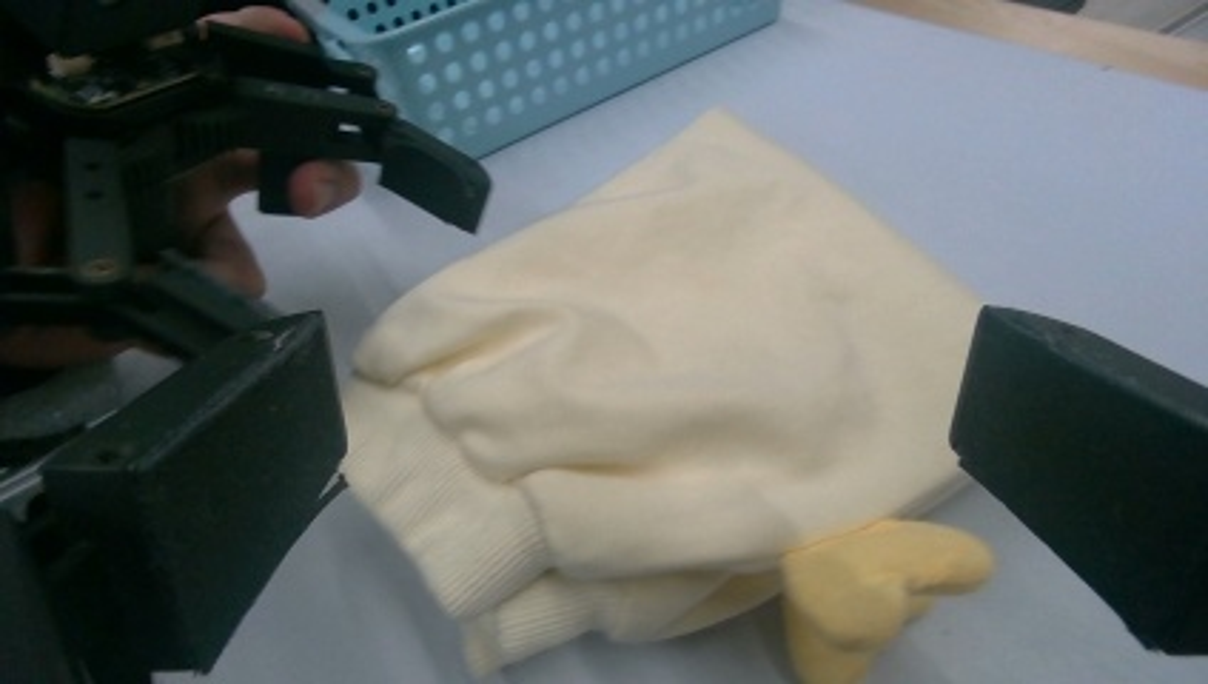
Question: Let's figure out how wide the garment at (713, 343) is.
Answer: Looks like 4.9 inches.

